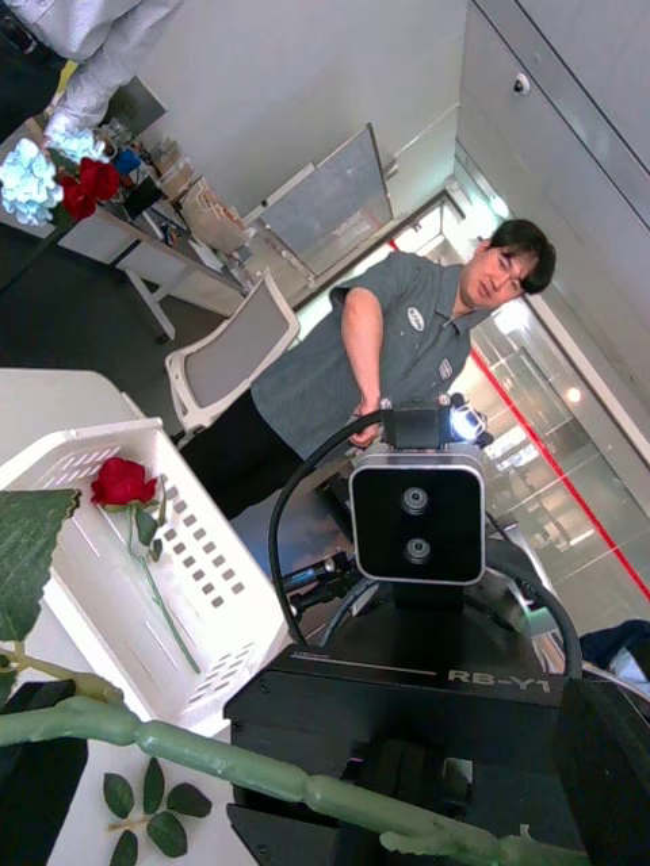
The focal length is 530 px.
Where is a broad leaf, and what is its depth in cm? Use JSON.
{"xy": [165, 831], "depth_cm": 53.0}
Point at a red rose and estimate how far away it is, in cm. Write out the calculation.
Position in the image: (115, 479)
Edges: (92, 481), (156, 481)
Size in pixels = 156 - 92 = 64 px
Actual size ~ 8.6 cm
Distance from the camera = focal length * actual size / size in pixels = 530 * 8.6 / 64 = 71.2 cm
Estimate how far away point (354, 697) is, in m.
0.161
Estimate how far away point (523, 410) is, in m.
5.421
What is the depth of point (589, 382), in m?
5.097
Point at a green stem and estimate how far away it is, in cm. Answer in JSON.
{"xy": [132, 512], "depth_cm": 74.6}
